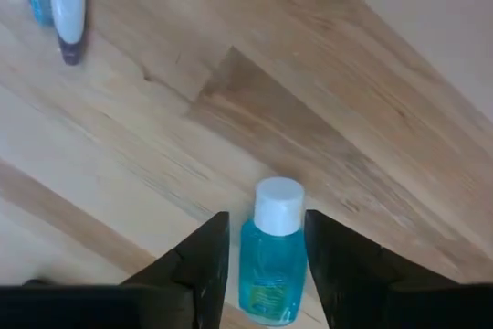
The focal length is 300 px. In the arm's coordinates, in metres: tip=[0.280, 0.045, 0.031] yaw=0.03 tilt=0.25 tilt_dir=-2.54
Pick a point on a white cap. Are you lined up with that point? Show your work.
White cap: at (278, 206)
Where the gripper would land: (281, 166)
Gap right in the image ≈ 0.002 m
Gap up in the image ≈ -0.010 m
Image right, in the arm's axes = (cos(yaw), sin(yaw)) = (cos(0.03), sin(0.03)) = (1.000, 0.030)
Image up, in the arm's axes = (-sin(yaw), cos(yaw)) = (-0.030, 1.000)
Move = gap right · image right + gap up · image up = 0.002 · (1.000, 0.030) + (-0.010) · (-0.030, 1.000) = (0.002, -0.010) m
Target = tip + move = (0.280, 0.045) + (0.002, -0.010) = (0.282, 0.035) m
Length of the move = √(0.002² + (-0.010)²) = 0.010 m
Lined up (within 0.02 m)? 0.010 < 0.02, so yes
